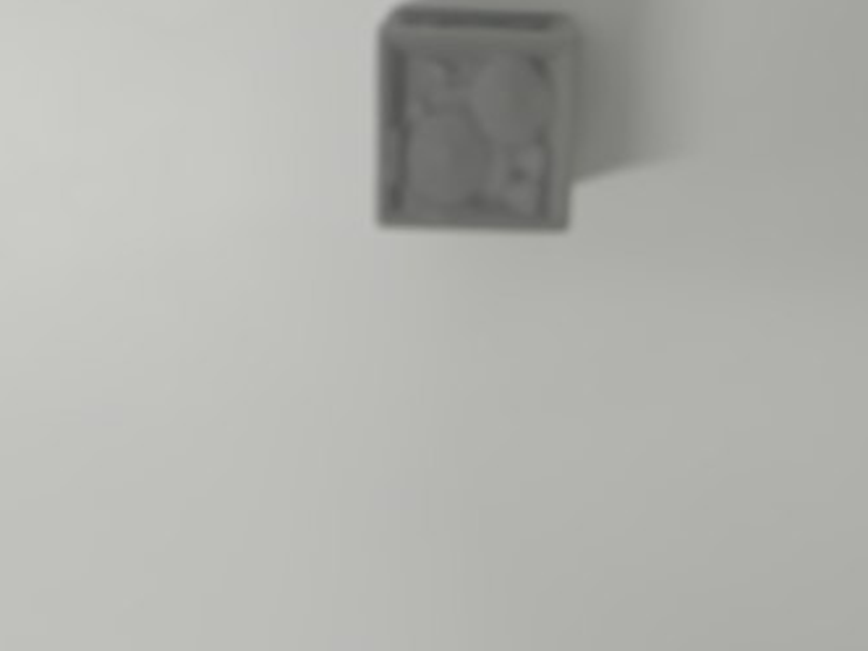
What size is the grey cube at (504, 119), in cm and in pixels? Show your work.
Physical size ≈ 5.1 cm
Endpoints: (383, 116), (574, 121)
Apparent size = √((574 - 383)² + (121 - 116)²) = 191 px
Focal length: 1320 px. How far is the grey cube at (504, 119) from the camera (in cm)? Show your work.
Depth = focal length × physical size / apparent size = 1320 × 5.1 / 191 = 35.2 cm
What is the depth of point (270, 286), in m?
0.42
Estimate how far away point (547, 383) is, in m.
0.43
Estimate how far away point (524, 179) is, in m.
0.36
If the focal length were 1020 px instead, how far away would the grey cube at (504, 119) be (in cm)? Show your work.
Depth = focal length × physical size / apparent size = 1020 × 5.1 / 191 = 27.2 cm
